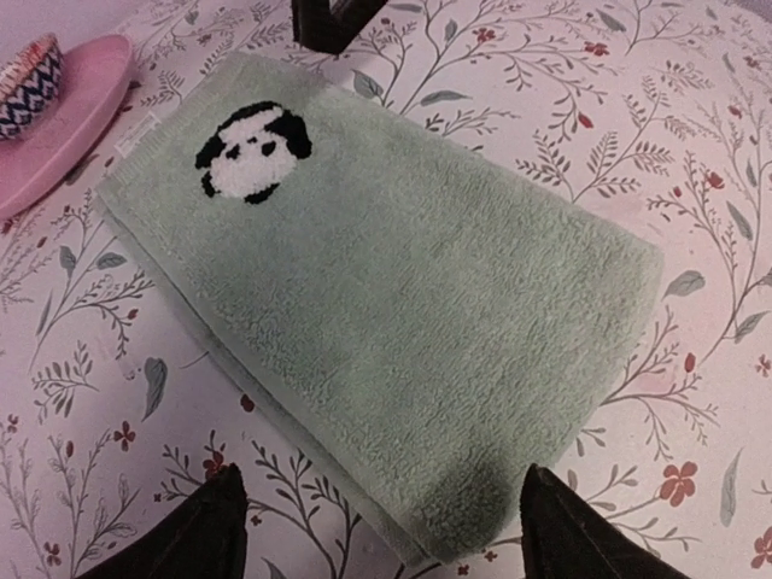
1. Which is closer to the manipulator's fingertips, the green towel near (427, 316) or the black-and-white panda motif near (256, 147)?
The green towel.
